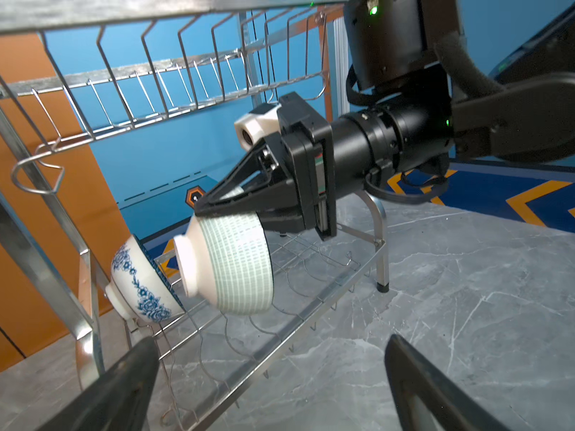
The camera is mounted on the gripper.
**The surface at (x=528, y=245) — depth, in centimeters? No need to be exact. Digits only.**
40

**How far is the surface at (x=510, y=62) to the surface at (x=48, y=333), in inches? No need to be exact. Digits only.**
25

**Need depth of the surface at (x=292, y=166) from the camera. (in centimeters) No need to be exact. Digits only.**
15

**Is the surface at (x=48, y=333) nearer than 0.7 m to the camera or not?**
Yes

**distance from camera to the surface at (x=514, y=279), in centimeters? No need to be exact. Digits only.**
35

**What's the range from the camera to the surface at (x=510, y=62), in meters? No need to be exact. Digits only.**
0.15

